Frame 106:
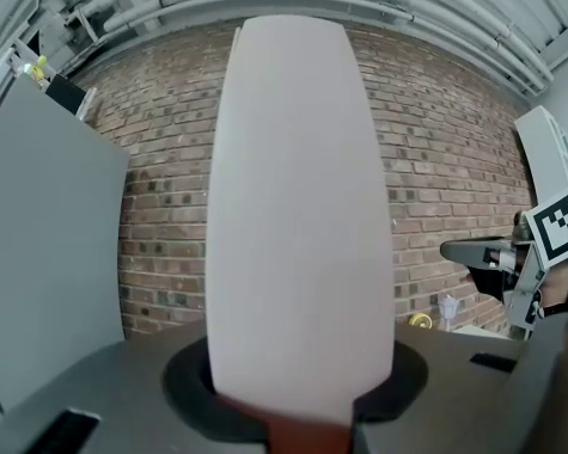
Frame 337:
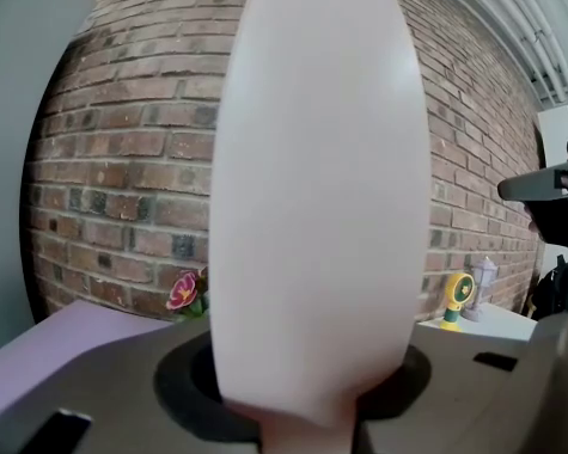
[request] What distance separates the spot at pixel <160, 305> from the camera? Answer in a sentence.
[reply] I'd estimate 30 centimetres.
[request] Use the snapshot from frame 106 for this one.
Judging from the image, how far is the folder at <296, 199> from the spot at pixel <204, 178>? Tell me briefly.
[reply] Roughly 64 centimetres in a straight line.
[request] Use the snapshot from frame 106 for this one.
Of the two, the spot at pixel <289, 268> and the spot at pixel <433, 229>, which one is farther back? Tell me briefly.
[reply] The spot at pixel <433, 229>, by depth.
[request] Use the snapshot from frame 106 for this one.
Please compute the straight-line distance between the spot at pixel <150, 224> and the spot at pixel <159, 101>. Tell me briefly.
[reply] 58 centimetres or so.
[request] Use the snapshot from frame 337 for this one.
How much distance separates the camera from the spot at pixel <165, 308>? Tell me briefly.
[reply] 30 centimetres.
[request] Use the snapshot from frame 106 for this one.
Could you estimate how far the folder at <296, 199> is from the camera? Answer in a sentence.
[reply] It's roughly 6 centimetres from the lens.
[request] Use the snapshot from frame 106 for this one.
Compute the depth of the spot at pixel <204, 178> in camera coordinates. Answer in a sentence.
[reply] That's 61 centimetres.
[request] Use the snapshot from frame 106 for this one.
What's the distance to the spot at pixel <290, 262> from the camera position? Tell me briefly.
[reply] Looks like 6 centimetres.
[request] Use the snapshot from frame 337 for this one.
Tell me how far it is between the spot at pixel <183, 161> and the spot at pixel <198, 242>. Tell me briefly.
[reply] ~14 centimetres
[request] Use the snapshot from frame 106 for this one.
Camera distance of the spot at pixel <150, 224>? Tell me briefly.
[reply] 60 centimetres, roughly.
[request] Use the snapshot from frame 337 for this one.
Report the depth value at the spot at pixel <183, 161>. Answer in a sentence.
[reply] It's about 28 centimetres away.
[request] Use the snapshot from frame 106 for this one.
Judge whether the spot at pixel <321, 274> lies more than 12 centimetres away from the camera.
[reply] No.
